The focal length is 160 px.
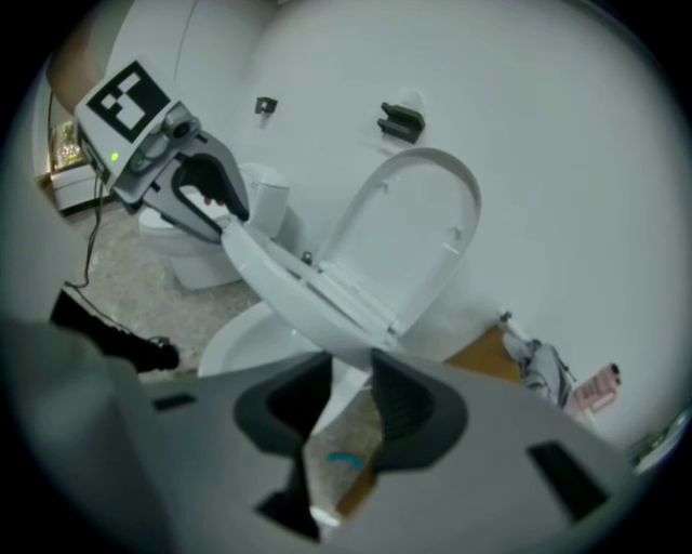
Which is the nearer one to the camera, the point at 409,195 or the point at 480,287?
the point at 409,195

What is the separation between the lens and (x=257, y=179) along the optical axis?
26.46 inches

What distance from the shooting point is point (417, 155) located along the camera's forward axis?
40.2cm

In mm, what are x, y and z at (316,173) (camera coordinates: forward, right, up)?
(821, -189, 552)

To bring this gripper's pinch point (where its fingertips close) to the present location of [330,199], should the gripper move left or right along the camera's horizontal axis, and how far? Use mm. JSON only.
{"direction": "left", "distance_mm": 98}

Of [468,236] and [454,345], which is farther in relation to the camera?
[454,345]

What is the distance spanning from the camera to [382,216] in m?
0.503

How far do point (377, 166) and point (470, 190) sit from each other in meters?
0.430

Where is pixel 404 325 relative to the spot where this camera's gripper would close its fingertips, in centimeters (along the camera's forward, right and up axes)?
(38.0, 18.2, -11.6)

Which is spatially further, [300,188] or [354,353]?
[300,188]

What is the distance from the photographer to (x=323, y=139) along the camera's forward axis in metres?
0.736

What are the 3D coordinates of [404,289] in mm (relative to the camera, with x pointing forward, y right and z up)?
(511, 179, -57)

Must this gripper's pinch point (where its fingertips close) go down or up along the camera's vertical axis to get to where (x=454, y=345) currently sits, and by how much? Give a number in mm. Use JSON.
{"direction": "down", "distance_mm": 316}

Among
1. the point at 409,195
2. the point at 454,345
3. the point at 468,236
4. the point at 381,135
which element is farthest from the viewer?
the point at 454,345

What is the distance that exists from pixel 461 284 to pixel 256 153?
1.676 metres

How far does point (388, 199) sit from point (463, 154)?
36.7cm

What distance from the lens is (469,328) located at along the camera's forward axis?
0.628 meters

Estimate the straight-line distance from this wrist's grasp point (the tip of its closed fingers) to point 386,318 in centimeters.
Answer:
44.6

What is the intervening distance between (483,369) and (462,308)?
27.1cm

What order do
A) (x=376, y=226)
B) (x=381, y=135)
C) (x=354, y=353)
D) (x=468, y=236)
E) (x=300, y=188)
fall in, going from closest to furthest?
(x=354, y=353)
(x=468, y=236)
(x=376, y=226)
(x=381, y=135)
(x=300, y=188)

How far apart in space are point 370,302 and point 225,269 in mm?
871

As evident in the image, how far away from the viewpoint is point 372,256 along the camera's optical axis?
1.778 ft

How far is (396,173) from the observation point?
0.451 m

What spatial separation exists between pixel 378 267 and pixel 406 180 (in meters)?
0.293

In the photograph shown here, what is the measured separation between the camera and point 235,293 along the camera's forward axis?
2.840 feet

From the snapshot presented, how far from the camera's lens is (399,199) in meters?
0.468

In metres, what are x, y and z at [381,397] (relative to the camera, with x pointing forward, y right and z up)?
(0.089, 0.020, -0.081)
